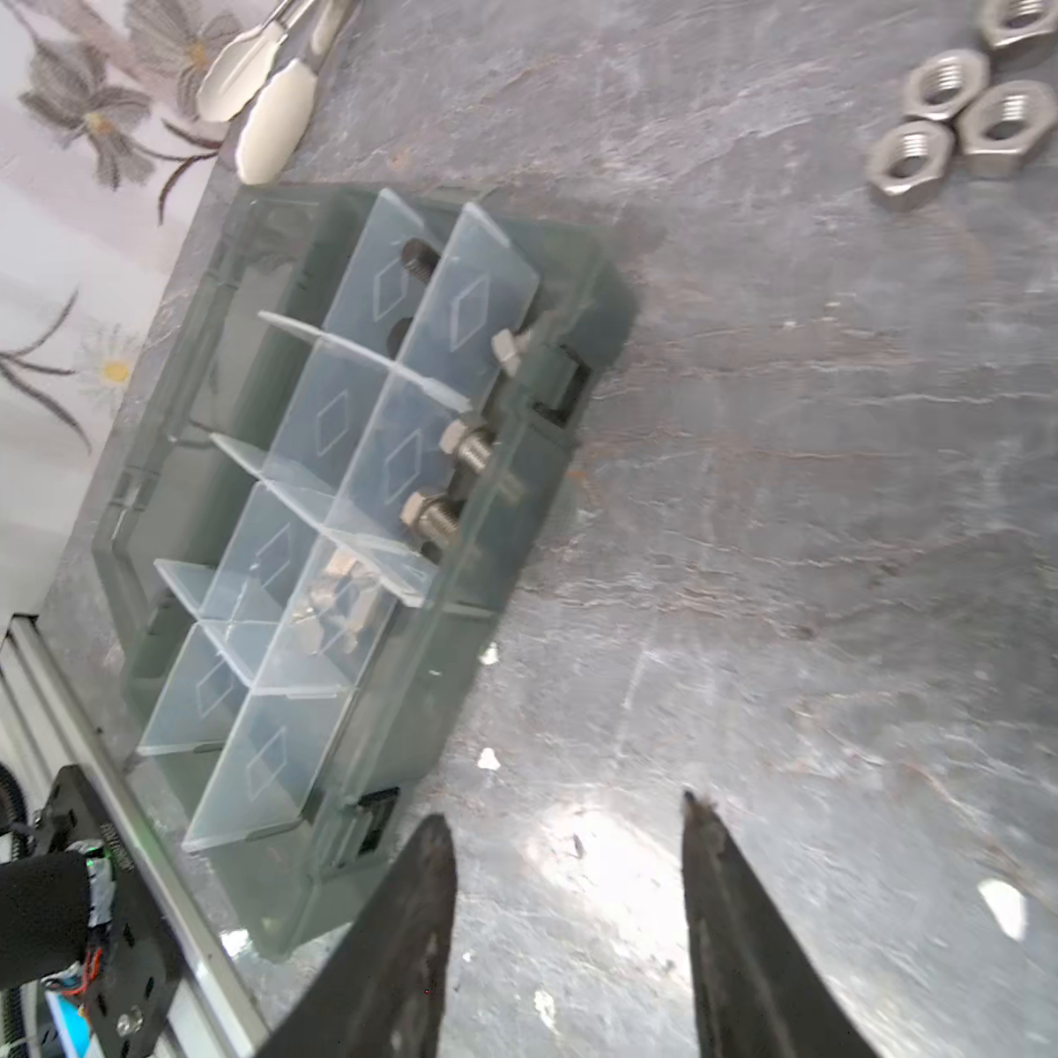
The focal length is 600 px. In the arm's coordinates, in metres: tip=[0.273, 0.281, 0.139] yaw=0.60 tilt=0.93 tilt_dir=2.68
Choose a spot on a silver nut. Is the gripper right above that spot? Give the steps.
Silver nut: at (951, 78)
Where the gripper would land: (772, 774)
Offset right in the picture ≈ 0.087 m
Offset up in the picture ≈ 0.213 m
Picture right, in the arm's axes = (cos(yaw), sin(yaw)) = (cos(0.60), sin(0.60)) = (0.825, 0.565)
Picture up, in the arm's axes = (-sin(yaw), cos(yaw)) = (-0.565, 0.825)
Move = offset right * picture right + offset up * picture up = 0.087 * (0.825, 0.565) + 0.213 * (-0.565, 0.825) = (-0.049, 0.225) m
Goal = tip + move = (0.273, 0.281) + (-0.049, 0.225) = (0.224, 0.506) m
Distance to move = sqrt((-0.049)^2 + 0.225^2) = 0.230 m
Lined up (within 0.02 m)? 0.230 >= 0.02, so no
